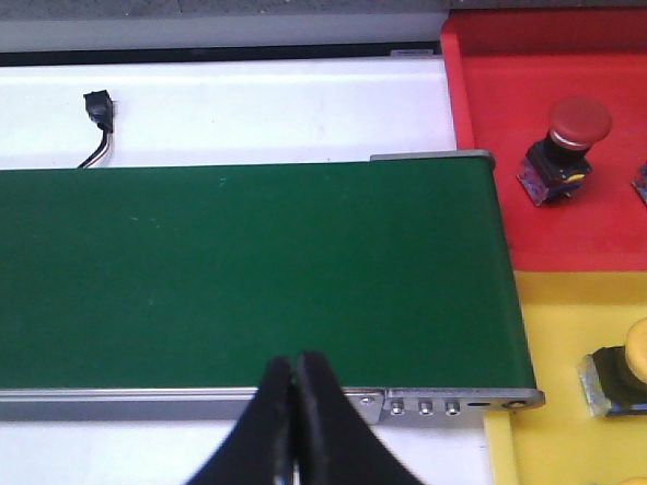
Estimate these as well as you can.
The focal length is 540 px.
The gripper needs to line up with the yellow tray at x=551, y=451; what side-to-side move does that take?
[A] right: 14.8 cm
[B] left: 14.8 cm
[A]

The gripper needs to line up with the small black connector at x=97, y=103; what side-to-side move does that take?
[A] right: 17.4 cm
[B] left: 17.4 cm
[B]

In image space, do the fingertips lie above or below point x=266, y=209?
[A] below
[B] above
[A]

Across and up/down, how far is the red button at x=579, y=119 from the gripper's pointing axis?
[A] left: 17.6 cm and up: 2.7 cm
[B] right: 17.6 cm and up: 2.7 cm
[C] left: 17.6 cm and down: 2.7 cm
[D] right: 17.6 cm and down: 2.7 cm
[B]

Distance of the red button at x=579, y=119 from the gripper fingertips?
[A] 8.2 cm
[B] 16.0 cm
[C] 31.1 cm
[C]

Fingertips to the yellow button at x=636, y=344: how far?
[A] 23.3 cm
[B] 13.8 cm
[A]

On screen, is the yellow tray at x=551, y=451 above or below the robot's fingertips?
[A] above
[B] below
[B]

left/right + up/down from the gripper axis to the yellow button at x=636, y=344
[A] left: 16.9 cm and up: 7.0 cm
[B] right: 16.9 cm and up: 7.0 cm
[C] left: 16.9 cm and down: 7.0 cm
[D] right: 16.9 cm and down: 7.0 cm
[D]

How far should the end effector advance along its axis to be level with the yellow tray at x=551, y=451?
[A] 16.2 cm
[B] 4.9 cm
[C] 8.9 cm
[A]

